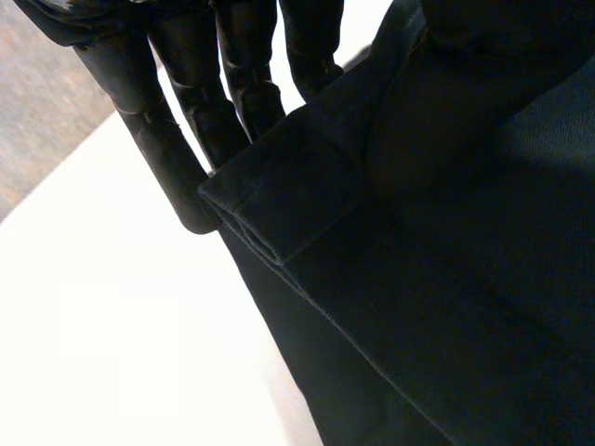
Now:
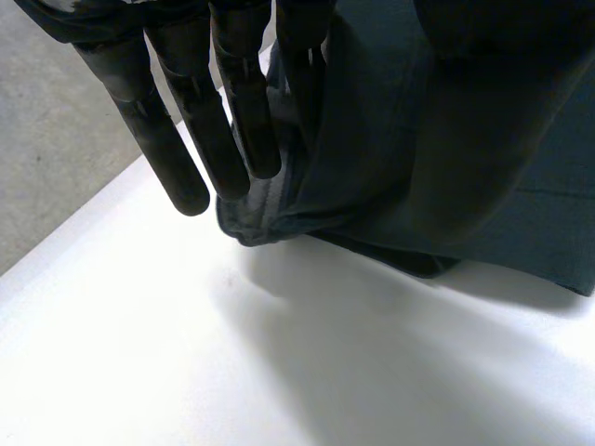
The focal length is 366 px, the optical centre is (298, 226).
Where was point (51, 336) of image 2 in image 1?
[146, 247]
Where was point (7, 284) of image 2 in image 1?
[74, 172]
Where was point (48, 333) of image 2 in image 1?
[141, 241]
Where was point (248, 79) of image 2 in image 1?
moved
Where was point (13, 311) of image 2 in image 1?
[88, 205]
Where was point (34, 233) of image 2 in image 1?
[94, 114]
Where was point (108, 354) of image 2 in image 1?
[240, 288]
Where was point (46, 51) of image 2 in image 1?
out of view
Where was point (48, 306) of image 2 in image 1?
[132, 205]
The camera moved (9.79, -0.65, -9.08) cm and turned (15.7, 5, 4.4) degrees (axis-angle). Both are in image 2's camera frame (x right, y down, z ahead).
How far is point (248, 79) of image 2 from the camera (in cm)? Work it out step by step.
In image 1: it moved, so can't triangulate
Depth ≈ 13.2 cm
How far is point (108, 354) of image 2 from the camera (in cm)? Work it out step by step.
In image 1: (240, 288)
Lens distortion: small
With the camera's turn undone = (240, 288) rotated by (-15.7, -5, -4.4) degrees = (209, 408)
Disparity in x = 209 - 108 = 101 px
Pixels from centre = 209 - 298 = -89 px
Depth = (focal length × move right - pixels from centre × move ahead) / disparity = (366 × 9.79 - (-89) × (-9.08)) / 101 = (3583.14 - 808.12) / 101 = 2775.02 / 101 = 27.5 cm
